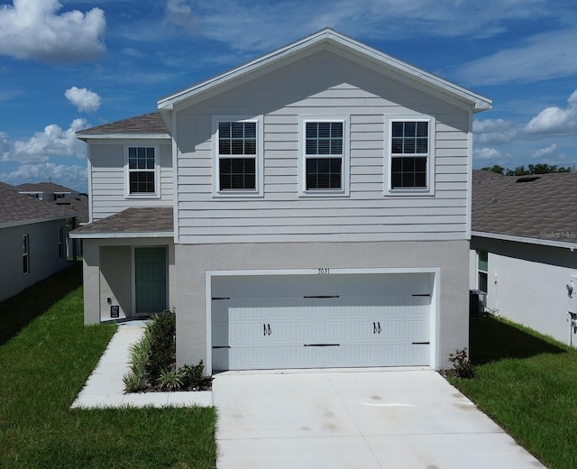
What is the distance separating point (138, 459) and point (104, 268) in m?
10.2

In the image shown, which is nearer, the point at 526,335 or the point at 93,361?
the point at 93,361

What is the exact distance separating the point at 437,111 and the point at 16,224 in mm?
14920

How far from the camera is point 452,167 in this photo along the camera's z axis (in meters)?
11.6

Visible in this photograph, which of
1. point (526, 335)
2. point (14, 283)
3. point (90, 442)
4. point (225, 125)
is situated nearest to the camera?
point (90, 442)

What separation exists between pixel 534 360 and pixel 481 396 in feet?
9.66

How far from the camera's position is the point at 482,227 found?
18578mm

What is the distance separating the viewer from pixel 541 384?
1068 cm

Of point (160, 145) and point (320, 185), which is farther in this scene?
point (160, 145)

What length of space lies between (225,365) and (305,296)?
2118mm

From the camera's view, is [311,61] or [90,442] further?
[311,61]

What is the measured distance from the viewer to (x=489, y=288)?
59.8 ft

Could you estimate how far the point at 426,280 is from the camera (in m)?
12.1

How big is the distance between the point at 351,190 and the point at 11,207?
51.7ft

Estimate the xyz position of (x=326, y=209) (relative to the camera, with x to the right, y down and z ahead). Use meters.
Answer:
(0.75, -0.49, 11.52)

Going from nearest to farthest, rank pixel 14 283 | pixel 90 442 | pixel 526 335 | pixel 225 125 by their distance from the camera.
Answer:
1. pixel 90 442
2. pixel 225 125
3. pixel 526 335
4. pixel 14 283

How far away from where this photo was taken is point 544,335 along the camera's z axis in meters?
14.9

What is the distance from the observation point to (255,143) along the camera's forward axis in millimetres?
11367

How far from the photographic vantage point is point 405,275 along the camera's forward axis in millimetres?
12039

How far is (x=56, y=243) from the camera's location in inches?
1073

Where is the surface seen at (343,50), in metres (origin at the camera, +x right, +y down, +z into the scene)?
(1.06, -3.55, 11.37)

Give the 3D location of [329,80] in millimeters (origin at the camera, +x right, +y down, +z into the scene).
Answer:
(801, -3000, 11469)

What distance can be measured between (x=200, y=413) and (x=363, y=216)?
16.0 ft
